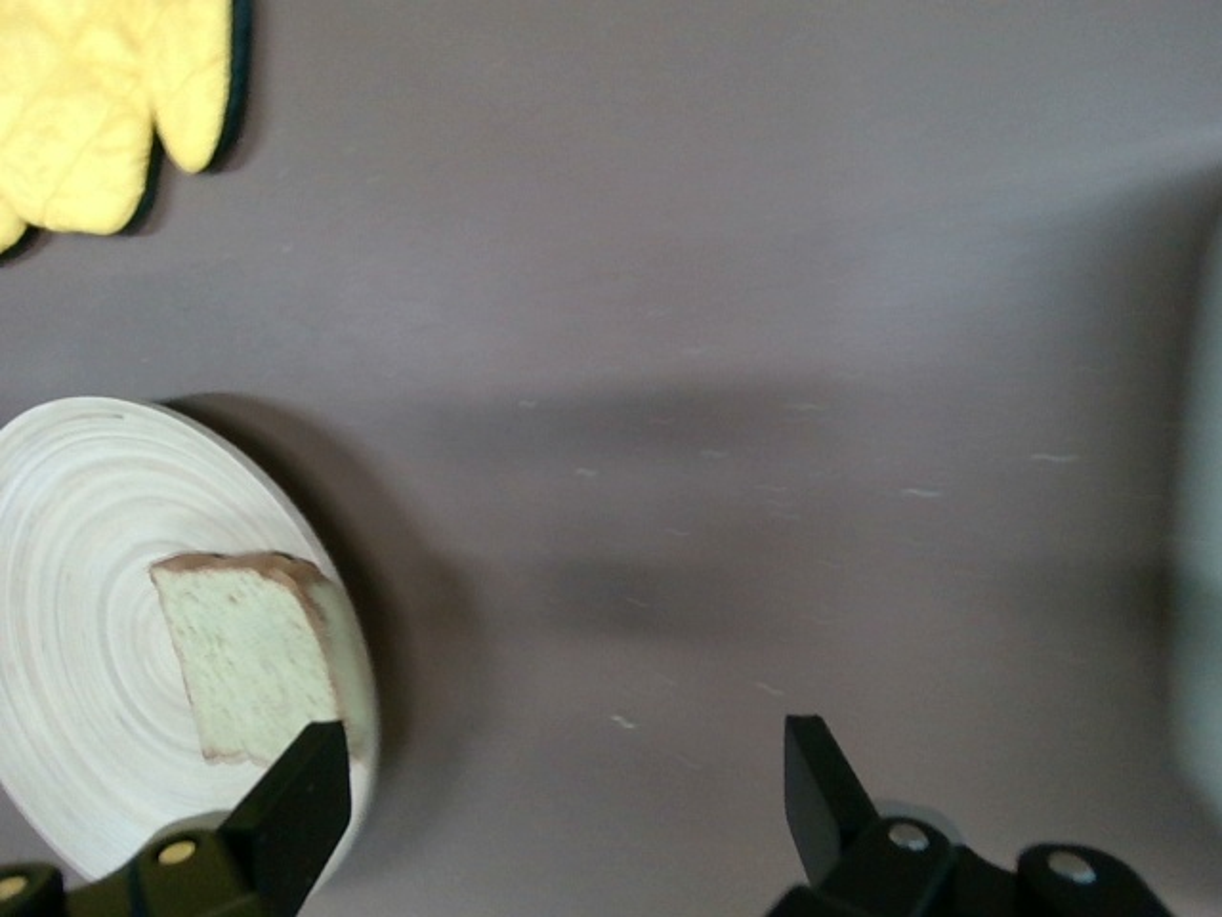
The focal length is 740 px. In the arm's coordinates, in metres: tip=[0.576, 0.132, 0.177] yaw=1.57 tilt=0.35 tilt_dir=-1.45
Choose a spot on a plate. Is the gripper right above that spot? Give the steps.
Plate: pixel (111, 486)
Going straight down, the gripper lands at: (721, 536)
Offset right in the image ~ -0.336 m
Offset up in the image ~ 0.011 m
Image right, in the arm's axes = (cos(yaw), sin(yaw)) = (cos(1.57), sin(1.57)) = (0.001, 1.000)
Image up, in the arm's axes = (-sin(yaw), cos(yaw)) = (-1.000, 0.001)
Move = offset right * image right + offset up * image up = -0.336 * (0.001, 1.000) + 0.011 * (-1.000, 0.001) = (-0.011, -0.336) m
New position = tip + move = (0.576, 0.132) + (-0.011, -0.336) = (0.565, -0.204) m
Length of the move = sqrt((-0.011)**2 + (-0.336)**2) = 0.336 m
Lined up (within 0.02 m)? 0.336 >= 0.02, so no
